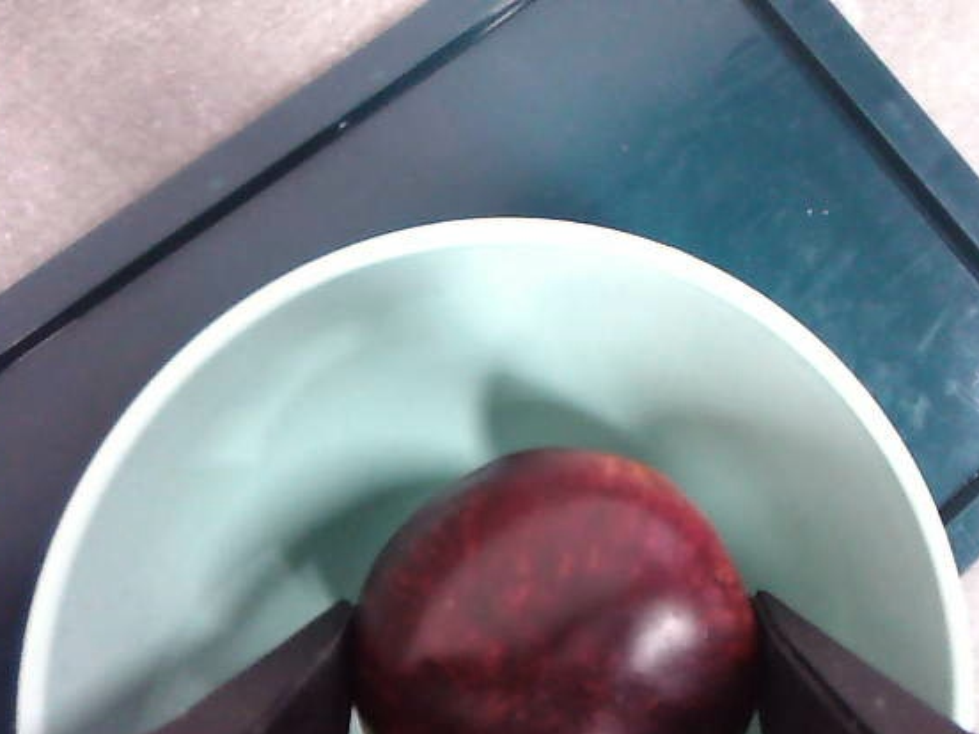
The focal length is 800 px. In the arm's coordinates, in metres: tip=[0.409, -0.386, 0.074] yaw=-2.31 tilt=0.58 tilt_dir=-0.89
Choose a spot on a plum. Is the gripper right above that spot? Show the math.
Plum: at (554, 692)
Spot straight below the gripper: (564, 620)
Gap right in the image ~ -0.004 m
Gap up in the image ~ -0.008 m
Image right, in the arm's axes = (cos(yaw), sin(yaw)) = (cos(-2.31), sin(-2.31)) = (-0.674, -0.739)
Image up, in the arm's axes = (-sin(yaw), cos(yaw)) = (0.739, -0.674)
Move = gap right * image right + gap up * image up = -0.004 * (-0.674, -0.739) + (-0.008) * (0.739, -0.674) = (-0.003, 0.008) m
Target = tip + move = (0.409, -0.386) + (-0.003, 0.008) = (0.406, -0.378) m
Length of the move = sqrt((-0.003)**2 + 0.008**2) = 0.009 m
Lined up (within 0.02 m)? 0.009 < 0.02, so yes
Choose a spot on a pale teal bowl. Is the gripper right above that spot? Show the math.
Pale teal bowl: at (509, 233)
Spot straight below the gripper: (564, 620)
Gap right in the image ~ -0.009 m
Gap up in the image ~ 0.054 m
Image right, in the arm's axes = (cos(yaw), sin(yaw)) = (cos(-2.31), sin(-2.31)) = (-0.674, -0.739)
Image up, in the arm's axes = (-sin(yaw), cos(yaw)) = (0.739, -0.674)
Move = gap right * image right + gap up * image up = -0.009 * (-0.674, -0.739) + 0.054 * (0.739, -0.674) = (0.046, -0.030) m
Target = tip + move = (0.409, -0.386) + (0.046, -0.030) = (0.455, -0.416) m
Length of the move = sqrt(0.046**2 + (-0.030)**2) = 0.055 m
Lined up (within 0.02 m)? 0.055 >= 0.02, so no
